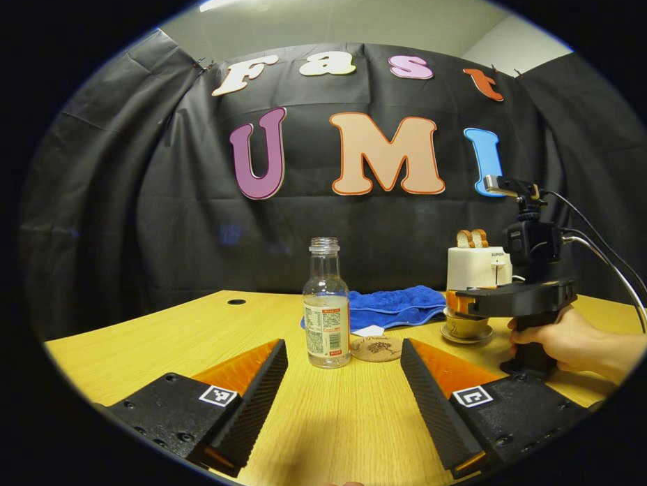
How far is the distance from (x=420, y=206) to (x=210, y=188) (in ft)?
2.247

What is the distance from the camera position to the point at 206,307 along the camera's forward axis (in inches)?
21.34

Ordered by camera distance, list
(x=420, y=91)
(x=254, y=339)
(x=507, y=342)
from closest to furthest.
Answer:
(x=507, y=342) → (x=254, y=339) → (x=420, y=91)

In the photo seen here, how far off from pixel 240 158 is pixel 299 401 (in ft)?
2.392

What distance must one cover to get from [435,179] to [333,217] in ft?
1.102

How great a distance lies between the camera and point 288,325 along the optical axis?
0.439 m

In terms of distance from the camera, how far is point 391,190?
601 mm

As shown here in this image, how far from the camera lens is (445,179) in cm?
58.2

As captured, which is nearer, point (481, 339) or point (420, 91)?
point (481, 339)

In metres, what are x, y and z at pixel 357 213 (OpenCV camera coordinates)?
(0.095, -0.096, 0.624)

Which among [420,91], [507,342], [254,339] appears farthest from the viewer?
[420,91]

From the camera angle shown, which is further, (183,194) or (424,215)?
(183,194)

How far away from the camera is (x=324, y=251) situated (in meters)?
0.261

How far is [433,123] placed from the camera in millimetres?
568

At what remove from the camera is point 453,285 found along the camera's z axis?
0.525 m

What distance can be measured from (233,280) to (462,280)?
0.693 m

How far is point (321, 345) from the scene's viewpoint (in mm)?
263

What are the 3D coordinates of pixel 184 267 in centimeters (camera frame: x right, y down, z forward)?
(-50.5, 9.8, 68.9)

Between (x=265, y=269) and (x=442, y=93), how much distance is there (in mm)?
961

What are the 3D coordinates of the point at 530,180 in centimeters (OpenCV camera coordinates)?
(75.2, -27.0, 52.0)

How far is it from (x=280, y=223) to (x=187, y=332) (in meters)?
0.432

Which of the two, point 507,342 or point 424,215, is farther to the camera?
point 424,215

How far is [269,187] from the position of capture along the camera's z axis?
605 mm
